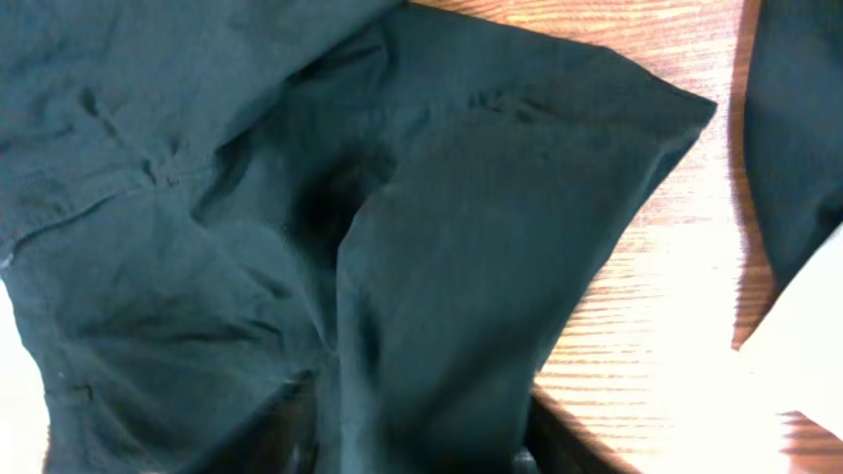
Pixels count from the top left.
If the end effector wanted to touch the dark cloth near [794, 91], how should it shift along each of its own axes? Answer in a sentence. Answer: The fingertips will meet the dark cloth near [794, 91] after a gripper-frame move of 154mm right, 53mm up and 112mm forward.
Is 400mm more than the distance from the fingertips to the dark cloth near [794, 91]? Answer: yes
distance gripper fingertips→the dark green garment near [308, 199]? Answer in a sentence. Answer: Right now, the dark green garment near [308, 199] is 162mm from the gripper tips.
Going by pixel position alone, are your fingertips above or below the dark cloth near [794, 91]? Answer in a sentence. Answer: In the photo, the fingertips are below the dark cloth near [794, 91].
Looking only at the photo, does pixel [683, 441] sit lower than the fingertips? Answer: Yes.
